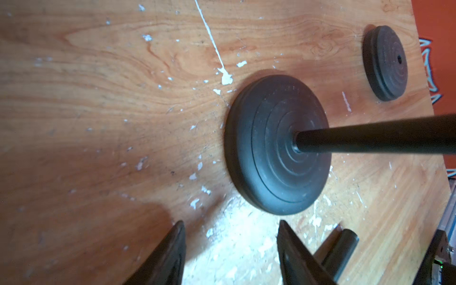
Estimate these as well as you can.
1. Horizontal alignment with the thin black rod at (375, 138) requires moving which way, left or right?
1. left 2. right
2
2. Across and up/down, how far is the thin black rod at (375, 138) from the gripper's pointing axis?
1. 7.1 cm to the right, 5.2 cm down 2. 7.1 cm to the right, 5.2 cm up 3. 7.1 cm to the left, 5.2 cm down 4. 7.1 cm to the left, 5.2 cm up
2
